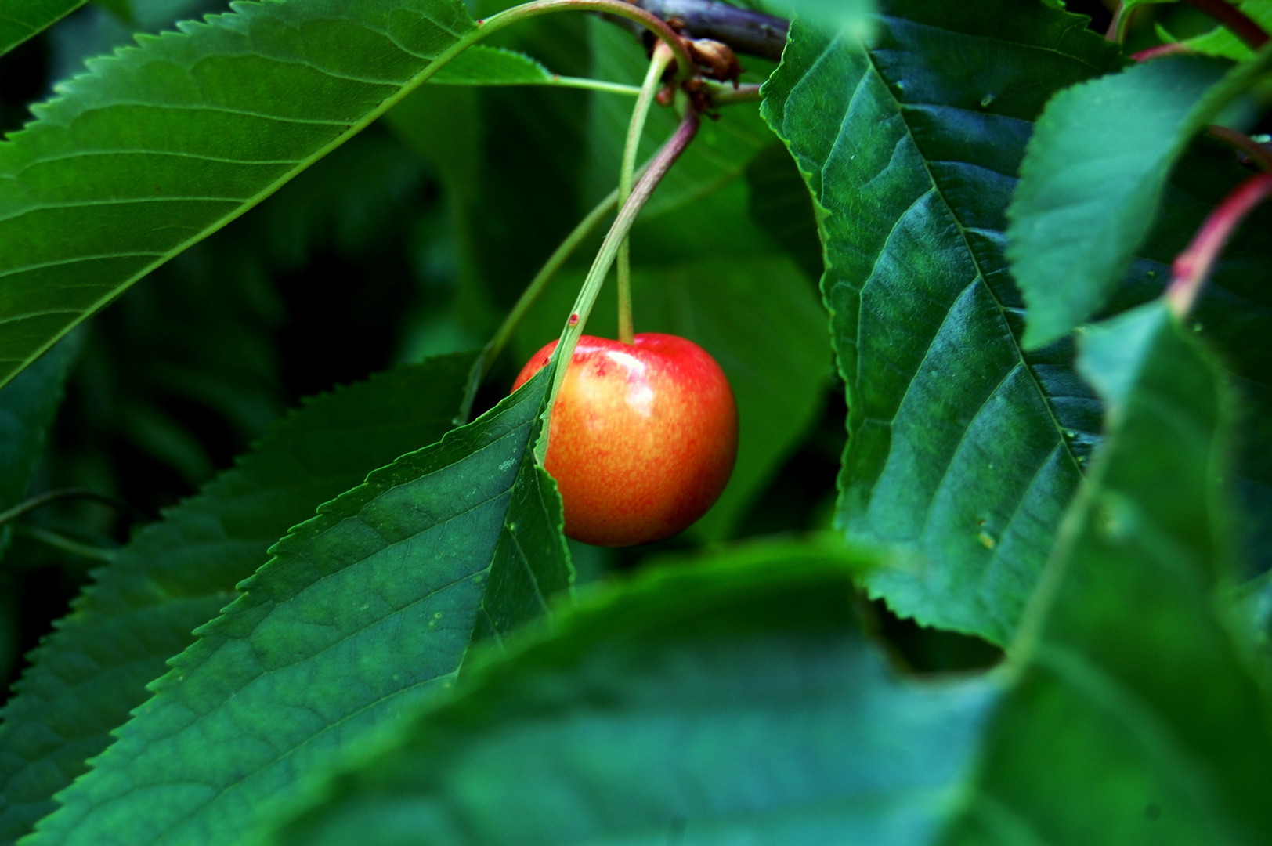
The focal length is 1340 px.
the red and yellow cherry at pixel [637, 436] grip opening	22 mm
